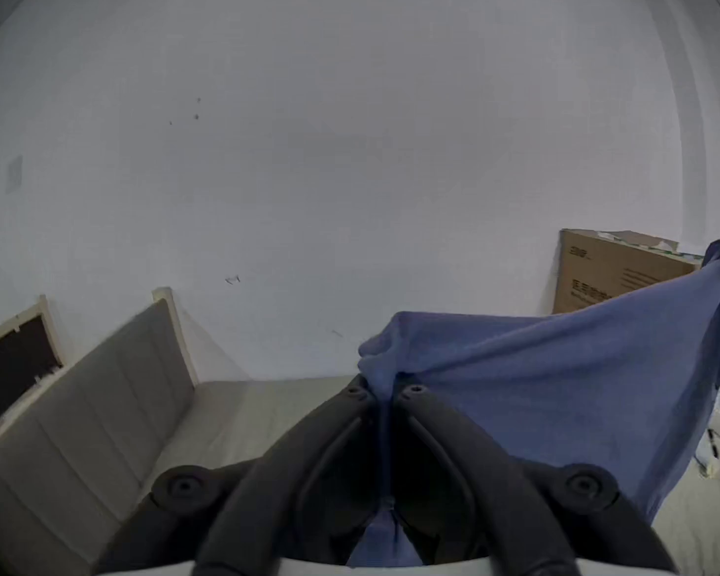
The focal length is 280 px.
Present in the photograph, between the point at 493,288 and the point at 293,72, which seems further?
the point at 493,288

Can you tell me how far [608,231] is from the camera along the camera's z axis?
3.070 feet

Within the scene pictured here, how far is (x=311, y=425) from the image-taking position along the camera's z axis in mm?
78

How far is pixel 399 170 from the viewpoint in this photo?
0.812 m

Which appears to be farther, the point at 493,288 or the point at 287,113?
the point at 493,288

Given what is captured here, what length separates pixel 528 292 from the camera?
0.995 meters

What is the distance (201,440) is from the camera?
0.684 meters

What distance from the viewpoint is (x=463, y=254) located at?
91.9cm

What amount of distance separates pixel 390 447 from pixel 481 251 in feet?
3.099

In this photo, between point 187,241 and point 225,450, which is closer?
point 225,450

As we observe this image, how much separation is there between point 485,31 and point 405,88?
43.3cm

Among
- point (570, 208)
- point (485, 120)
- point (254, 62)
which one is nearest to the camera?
point (254, 62)

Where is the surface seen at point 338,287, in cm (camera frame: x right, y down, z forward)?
(-7.1, -0.3, 91.6)

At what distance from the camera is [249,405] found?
85.3 cm

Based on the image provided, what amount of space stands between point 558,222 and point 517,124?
425mm

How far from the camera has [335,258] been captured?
2.904 feet

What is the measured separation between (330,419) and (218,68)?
3.410 feet

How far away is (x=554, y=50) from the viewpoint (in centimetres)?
66.3

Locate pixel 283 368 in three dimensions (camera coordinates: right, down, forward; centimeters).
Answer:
(-28.3, 30.1, 99.4)

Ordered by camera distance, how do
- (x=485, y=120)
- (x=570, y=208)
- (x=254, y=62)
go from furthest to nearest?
1. (x=570, y=208)
2. (x=485, y=120)
3. (x=254, y=62)

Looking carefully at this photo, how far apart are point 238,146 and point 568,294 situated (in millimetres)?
1341

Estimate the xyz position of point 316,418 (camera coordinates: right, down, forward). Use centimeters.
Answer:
(-1.4, 4.1, 8.2)

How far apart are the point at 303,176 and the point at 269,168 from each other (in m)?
0.112
